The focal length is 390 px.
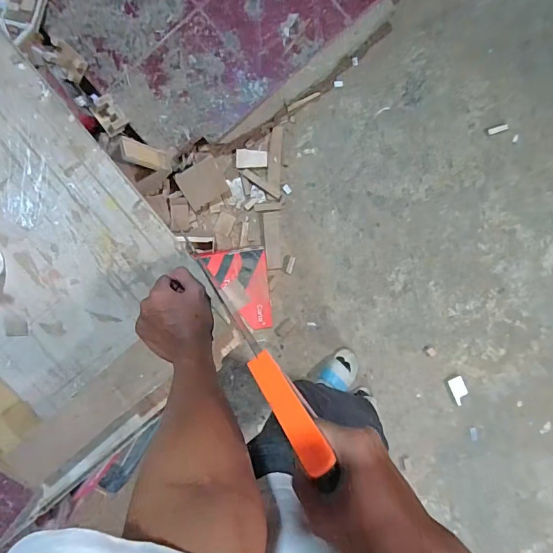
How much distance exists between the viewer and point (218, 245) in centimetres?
122.3

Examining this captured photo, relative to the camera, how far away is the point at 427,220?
1.270 m

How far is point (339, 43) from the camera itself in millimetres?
1102

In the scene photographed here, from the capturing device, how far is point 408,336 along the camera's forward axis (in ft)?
4.286

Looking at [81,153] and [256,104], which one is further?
[256,104]

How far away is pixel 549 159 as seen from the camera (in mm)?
1257

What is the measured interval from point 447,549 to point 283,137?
1135 millimetres

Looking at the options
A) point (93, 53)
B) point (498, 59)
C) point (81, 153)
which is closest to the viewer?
point (81, 153)

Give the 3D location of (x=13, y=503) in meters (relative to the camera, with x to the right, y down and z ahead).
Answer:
(-0.365, 0.315, 0.544)

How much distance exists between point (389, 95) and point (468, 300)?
70.8 cm

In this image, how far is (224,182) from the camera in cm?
120.7

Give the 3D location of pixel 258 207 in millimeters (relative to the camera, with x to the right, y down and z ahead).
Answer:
(-55, -219, 1233)

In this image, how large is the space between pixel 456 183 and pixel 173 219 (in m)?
0.909

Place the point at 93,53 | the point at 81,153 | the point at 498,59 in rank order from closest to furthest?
the point at 81,153 < the point at 93,53 < the point at 498,59

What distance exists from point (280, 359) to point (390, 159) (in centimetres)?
73.6

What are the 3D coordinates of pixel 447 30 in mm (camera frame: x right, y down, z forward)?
(522, -753, 1197)

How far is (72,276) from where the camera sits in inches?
21.80

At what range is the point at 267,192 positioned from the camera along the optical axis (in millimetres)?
1230

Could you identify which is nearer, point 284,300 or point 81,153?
point 81,153

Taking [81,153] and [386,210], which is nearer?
[81,153]

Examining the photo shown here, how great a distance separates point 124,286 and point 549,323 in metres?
1.369

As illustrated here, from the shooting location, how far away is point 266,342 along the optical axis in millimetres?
1275

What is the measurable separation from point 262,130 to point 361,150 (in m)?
0.317
